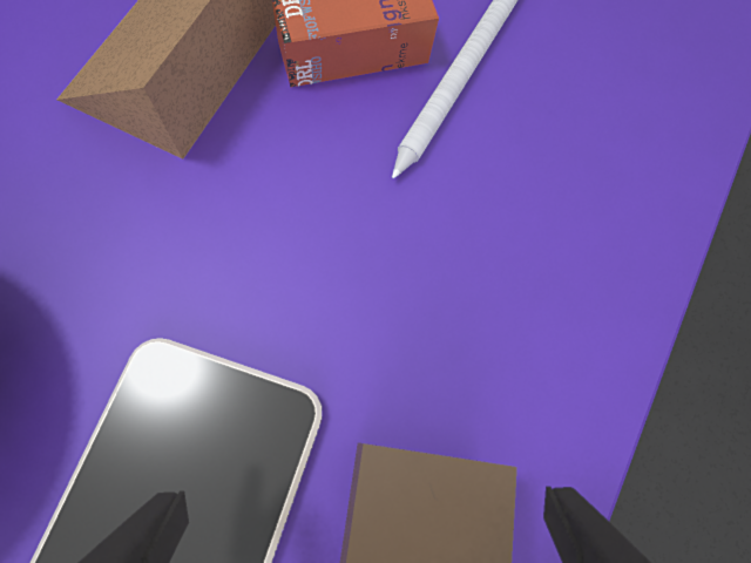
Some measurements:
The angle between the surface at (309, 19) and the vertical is 90°.
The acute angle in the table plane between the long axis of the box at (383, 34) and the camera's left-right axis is 15°.
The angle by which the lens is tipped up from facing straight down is 18°.
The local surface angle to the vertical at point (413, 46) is 0°.
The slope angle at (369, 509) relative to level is 0°.
